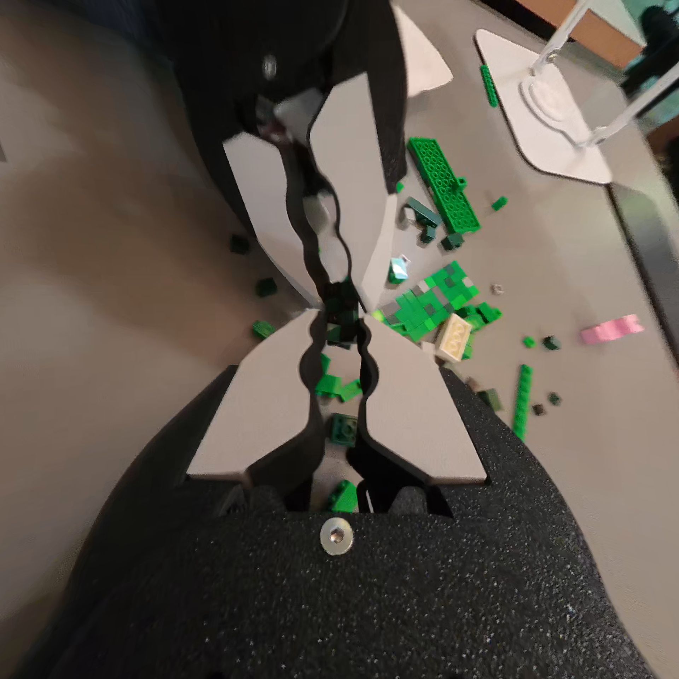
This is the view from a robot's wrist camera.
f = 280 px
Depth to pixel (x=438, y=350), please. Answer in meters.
0.19 meters.
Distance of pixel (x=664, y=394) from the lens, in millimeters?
278 millimeters.
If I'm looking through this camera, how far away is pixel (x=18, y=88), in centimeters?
16 centimeters.
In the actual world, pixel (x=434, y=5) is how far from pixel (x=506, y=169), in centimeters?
25 centimeters.
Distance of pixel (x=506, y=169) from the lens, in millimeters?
303 millimeters.
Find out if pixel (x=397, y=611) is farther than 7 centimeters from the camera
Nope.
